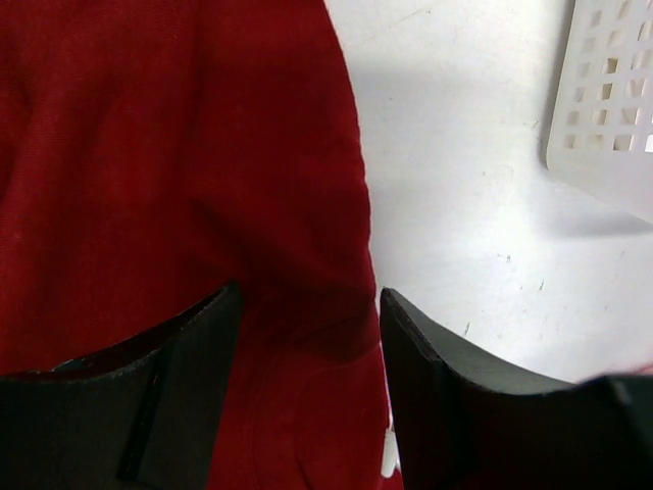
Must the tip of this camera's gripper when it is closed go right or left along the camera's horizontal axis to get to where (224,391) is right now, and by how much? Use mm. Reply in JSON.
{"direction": "left", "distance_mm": 27}

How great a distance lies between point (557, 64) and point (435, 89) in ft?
0.261

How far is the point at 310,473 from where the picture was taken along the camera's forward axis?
7.50 inches

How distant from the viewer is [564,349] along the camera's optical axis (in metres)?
0.278

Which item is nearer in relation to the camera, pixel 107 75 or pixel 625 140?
pixel 107 75

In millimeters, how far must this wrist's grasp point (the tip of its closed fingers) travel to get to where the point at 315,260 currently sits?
14

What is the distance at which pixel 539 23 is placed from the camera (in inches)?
7.46

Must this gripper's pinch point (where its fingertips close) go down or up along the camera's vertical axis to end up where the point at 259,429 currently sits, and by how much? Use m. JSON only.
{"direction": "down", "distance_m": 0.062}

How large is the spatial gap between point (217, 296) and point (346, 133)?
77mm

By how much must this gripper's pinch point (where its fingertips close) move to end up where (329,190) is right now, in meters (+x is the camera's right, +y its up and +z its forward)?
(0.007, 0.039, 0.003)

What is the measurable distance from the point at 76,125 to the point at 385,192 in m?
0.117

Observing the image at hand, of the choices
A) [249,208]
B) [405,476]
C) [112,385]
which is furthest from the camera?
[249,208]

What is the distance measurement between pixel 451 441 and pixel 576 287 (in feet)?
0.810

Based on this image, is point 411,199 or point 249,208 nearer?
point 249,208

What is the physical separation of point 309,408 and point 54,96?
0.490ft

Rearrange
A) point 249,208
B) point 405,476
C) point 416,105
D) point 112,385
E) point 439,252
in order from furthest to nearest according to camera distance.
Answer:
1. point 439,252
2. point 416,105
3. point 249,208
4. point 405,476
5. point 112,385

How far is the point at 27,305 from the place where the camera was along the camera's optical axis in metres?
0.123

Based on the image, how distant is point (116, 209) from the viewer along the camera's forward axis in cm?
12.7

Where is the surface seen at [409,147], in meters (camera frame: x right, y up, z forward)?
(0.037, 0.044, 0.176)

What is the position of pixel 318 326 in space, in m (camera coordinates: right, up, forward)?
(-0.003, -0.033, 0.166)

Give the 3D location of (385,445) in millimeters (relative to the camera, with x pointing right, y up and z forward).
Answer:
(29, -94, 189)

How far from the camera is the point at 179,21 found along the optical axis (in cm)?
12.1

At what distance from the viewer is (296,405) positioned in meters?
0.175

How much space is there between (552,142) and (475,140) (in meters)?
0.044

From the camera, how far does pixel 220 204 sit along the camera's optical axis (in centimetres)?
13.9

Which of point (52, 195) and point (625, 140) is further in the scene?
point (625, 140)

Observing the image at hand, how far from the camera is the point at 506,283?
23.0 centimetres
